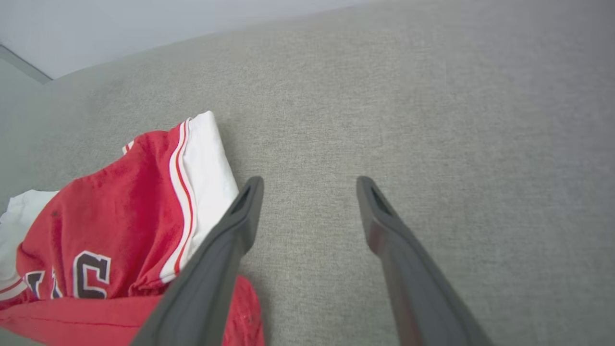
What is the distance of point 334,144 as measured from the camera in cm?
20.6

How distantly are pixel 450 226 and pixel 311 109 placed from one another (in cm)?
15.5

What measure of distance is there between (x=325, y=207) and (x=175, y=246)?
0.12 meters

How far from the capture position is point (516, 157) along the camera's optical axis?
0.17 meters

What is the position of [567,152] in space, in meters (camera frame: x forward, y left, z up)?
(0.163, -0.193, 0.014)

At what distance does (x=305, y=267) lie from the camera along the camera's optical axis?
0.558ft

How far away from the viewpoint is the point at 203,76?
30.5 centimetres

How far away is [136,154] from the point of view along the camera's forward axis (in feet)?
0.70

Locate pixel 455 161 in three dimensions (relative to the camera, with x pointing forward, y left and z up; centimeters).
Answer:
(17.8, -11.4, 0.7)

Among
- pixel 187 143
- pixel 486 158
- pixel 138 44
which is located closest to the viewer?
pixel 486 158

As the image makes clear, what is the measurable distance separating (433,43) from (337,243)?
0.23 m

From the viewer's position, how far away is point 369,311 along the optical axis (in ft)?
0.50

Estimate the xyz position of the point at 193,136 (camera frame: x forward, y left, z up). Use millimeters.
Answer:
(217, 104, 32)

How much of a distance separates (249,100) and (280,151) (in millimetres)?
83

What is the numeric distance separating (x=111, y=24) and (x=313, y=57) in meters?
0.57

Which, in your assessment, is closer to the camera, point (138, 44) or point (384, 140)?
point (384, 140)

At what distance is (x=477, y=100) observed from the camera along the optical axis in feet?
0.65

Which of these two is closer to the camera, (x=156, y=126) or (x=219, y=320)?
(x=219, y=320)

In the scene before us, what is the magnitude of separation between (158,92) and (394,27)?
0.31 m

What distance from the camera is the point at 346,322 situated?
0.15 meters

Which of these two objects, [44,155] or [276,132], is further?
[44,155]

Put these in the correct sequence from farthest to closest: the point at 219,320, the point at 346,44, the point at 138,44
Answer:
the point at 138,44
the point at 346,44
the point at 219,320

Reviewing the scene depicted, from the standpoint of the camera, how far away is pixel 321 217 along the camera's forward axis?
18.1 centimetres
